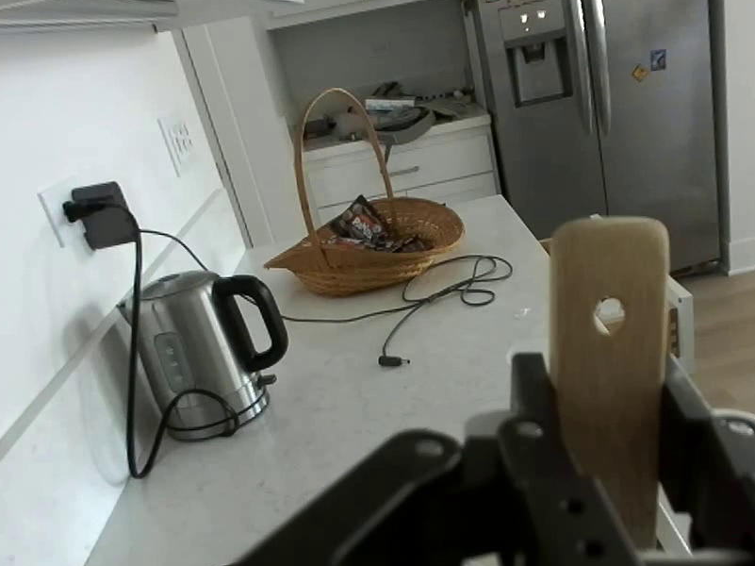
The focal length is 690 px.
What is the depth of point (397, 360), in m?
0.967
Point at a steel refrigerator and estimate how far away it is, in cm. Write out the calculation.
Pixel: (592, 45)
Edges: (495, 127), (714, 120)
Apparent span = sqrt((714 - 495)**2 + (127 - 120)**2) = 219 px
Real span ~ 90.4 cm
Depth = focal length * real span / apparent span = 690 * 90.4 / 219 = 284.8 cm
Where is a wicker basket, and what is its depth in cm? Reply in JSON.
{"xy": [340, 272], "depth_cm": 118.8}
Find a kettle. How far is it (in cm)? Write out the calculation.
Pixel: (198, 352)
Edges: (189, 272), (240, 425)
Apparent span = sqrt((240 - 189)**2 + (425 - 272)**2) = 161 px
Real span ~ 20.1 cm
Depth = focal length * real span / apparent span = 690 * 20.1 / 161 = 86.1 cm
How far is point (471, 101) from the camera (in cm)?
299.6
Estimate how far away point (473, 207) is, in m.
1.592
